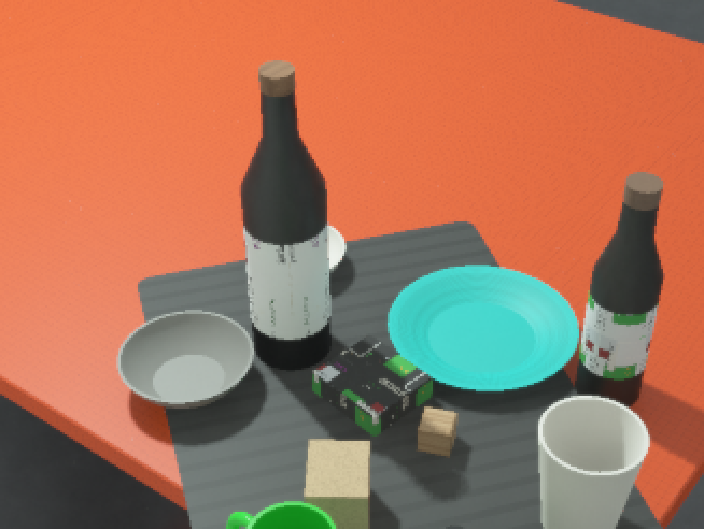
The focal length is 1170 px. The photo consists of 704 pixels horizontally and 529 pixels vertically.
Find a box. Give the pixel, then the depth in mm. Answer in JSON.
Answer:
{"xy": [371, 385], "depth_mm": 1055}

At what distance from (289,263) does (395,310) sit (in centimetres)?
16.0

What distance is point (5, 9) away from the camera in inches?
68.01

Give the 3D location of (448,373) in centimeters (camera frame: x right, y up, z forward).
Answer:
(9.1, -10.2, 108.8)

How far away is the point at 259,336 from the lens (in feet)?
3.61

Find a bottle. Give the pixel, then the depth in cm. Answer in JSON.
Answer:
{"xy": [623, 299], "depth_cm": 98.3}

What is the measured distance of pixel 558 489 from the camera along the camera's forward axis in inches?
35.20

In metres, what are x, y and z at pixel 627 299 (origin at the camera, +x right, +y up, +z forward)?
(0.233, -0.030, 0.982)

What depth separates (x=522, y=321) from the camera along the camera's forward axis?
1.16 metres

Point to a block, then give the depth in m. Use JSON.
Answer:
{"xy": [438, 431], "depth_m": 1.005}

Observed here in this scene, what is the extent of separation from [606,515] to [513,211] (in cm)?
48.3

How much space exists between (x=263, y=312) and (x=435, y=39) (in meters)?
0.70

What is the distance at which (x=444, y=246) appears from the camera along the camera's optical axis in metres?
1.26

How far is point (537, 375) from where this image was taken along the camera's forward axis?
1076mm

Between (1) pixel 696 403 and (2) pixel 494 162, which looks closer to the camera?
(1) pixel 696 403

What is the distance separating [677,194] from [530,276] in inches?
10.17

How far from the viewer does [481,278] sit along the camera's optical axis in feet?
3.91

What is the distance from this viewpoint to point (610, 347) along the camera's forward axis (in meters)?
1.02
